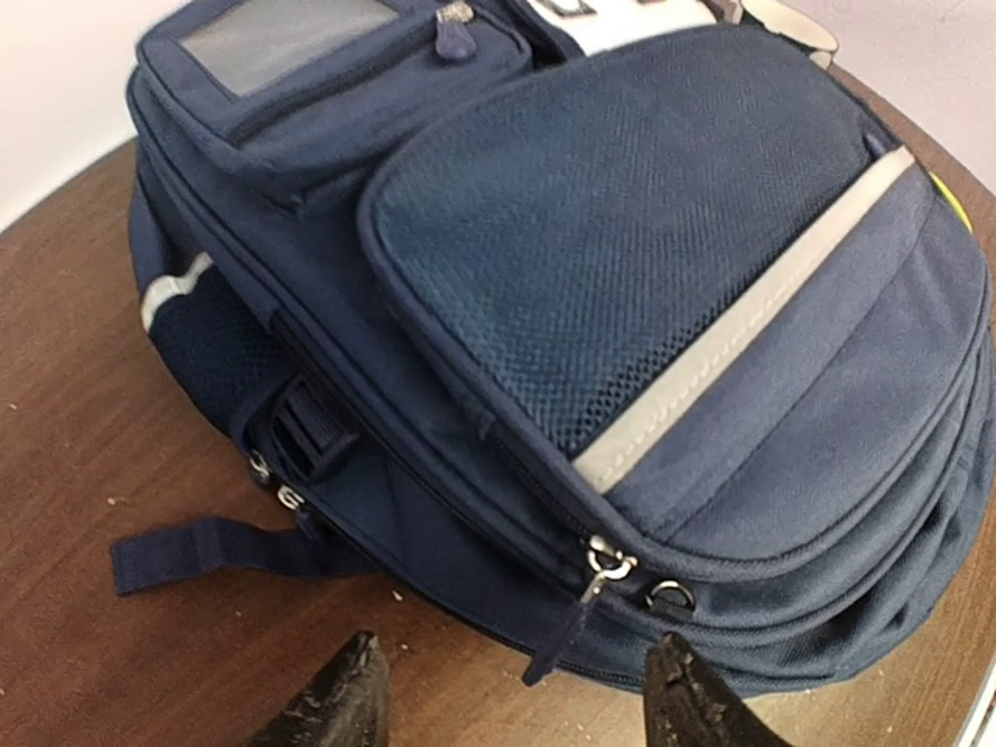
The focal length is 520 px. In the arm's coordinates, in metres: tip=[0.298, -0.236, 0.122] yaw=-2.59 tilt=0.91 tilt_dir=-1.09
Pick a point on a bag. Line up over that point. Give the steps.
Bag: pixel (603, 346)
Going straight down, the gripper lands at: (490, 652)
Offset right in the image: about 0.018 m
Offset up in the image: about 0.066 m
Image right, in the arm's axes = (cos(yaw), sin(yaw)) = (cos(-2.59), sin(-2.59)) = (-0.852, -0.524)
Image up, in the arm's axes = (-sin(yaw), cos(yaw)) = (0.524, -0.852)
Move = offset right * image right + offset up * image up = 0.018 * (-0.852, -0.524) + 0.066 * (0.524, -0.852) = (0.019, -0.066) m
New position = tip + move = (0.298, -0.236) + (0.019, -0.066) = (0.317, -0.302) m
Distance to move = sqrt(0.019^2 + (-0.066)^2) = 0.069 m
Lined up to begin with (within 0.02 m)? 0.069 >= 0.02, so no
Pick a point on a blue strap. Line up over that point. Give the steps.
Blue strap: pixel (178, 553)
Going straight down, the gripper lands at: (490, 652)
Offset right in the image: about -0.135 m
Offset up in the image: about 0.027 m
Image right, in the arm's axes = (cos(yaw), sin(yaw)) = (cos(-2.59), sin(-2.59)) = (-0.852, -0.524)
Image up, in the arm's axes = (-sin(yaw), cos(yaw)) = (0.524, -0.852)
Move = offset right * image right + offset up * image up = -0.135 * (-0.852, -0.524) + 0.027 * (0.524, -0.852) = (0.129, 0.048) m
New position = tip + move = (0.298, -0.236) + (0.129, 0.048) = (0.427, -0.188) m
Distance to move = sqrt(0.129^2 + 0.048^2) = 0.138 m
Lined up to begin with (within 0.02 m)? 0.138 >= 0.02, so no
